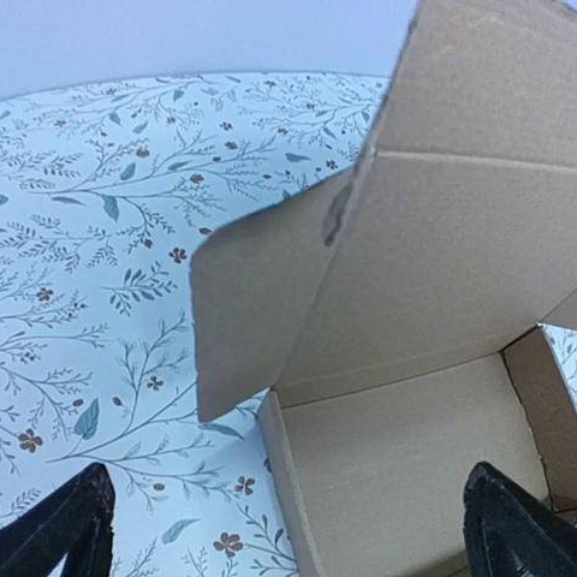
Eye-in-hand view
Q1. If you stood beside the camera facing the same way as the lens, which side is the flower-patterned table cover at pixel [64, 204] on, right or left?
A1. Left

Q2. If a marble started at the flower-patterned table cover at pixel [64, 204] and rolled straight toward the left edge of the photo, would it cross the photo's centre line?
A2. No

